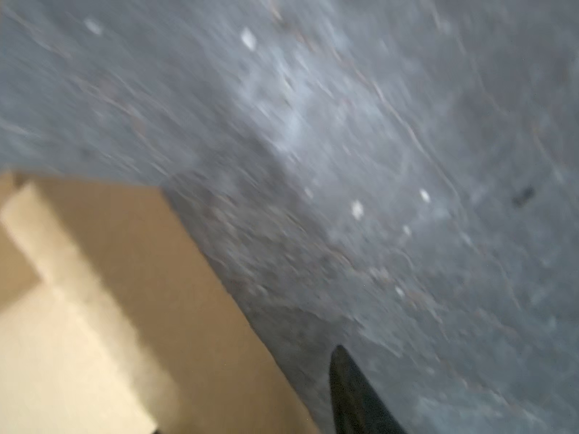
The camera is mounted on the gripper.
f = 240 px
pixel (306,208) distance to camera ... 95 millimeters
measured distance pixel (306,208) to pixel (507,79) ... 85 millimeters
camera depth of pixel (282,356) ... 103 millimeters
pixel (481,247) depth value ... 99 millimeters
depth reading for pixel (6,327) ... 95 millimeters
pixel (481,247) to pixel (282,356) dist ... 90 millimeters
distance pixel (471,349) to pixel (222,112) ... 135 millimeters
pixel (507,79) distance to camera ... 92 millimeters
